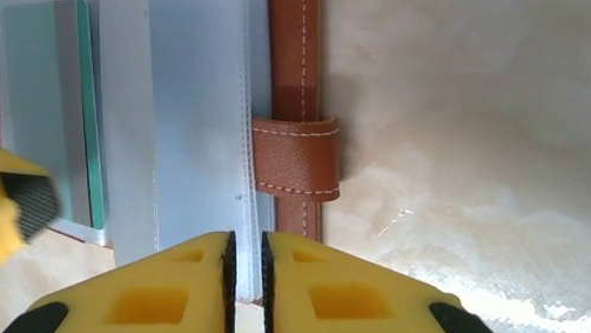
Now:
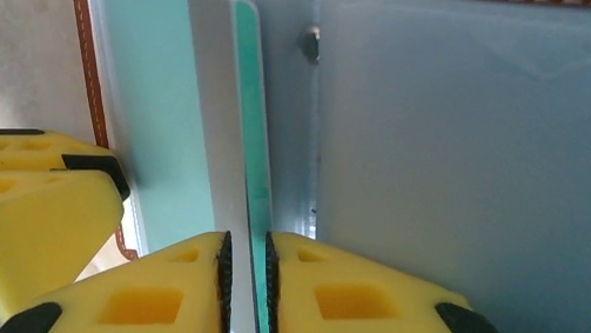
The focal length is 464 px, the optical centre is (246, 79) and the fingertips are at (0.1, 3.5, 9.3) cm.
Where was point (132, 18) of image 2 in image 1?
[21, 23]
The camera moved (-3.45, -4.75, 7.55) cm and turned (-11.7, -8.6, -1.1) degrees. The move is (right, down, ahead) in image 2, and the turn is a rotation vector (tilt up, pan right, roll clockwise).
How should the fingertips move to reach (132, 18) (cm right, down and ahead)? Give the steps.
Match in image 1: (21, 23)
Lens distortion: small
Corrected for the turn = (21, 23) rotated by (11.7, 8.6, 1.1) degrees = (96, -74)
Shift in y = -74 − 18 = -92 px
Pixels from centre = -74 − 79 = -153 px
Depth = (focal length × move down − pixels from centre × move ahead) ÷ shift = (464 × (-4.75) − (-153) × 7.55) ÷ (-92) = (-2204 − (-1155.15)) ÷ (-92) = -1048.85 ÷ (-92) = 11.4 cm
Right of the camera = (x − centre x) × depth ÷ focal length = (132 − 246) × 11.4 ÷ 464 = -2.8 cm
Down from the camera = (y − centre y) × depth ÷ focal length = (18 − 79) × 11.4 ÷ 464 = -1.5 cm
From the fingertips = (right, down, depth) − fingertips = (-2.8, -1.5, 11.4) − (0.1, 3.5, 9.3) = (-2.9, -5.0, 2.1) cm
If I closed now, would that point be between the fingertips? no
